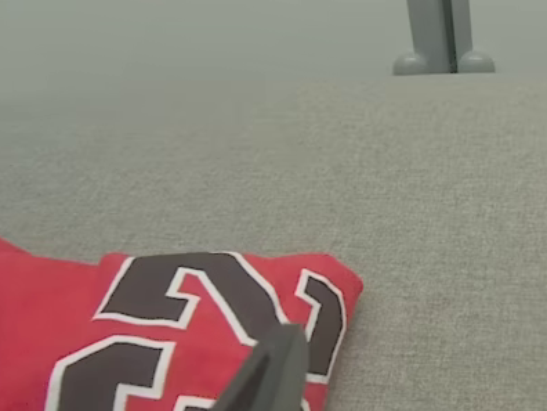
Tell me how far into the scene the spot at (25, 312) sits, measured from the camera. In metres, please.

0.216 metres.

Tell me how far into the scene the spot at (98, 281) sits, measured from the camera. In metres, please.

0.226 metres.

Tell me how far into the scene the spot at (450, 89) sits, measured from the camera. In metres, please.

0.399 metres.

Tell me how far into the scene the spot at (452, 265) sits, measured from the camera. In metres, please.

0.255 metres.

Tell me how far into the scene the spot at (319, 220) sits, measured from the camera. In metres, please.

0.300 metres.

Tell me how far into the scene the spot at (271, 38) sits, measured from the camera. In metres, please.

0.804 metres.

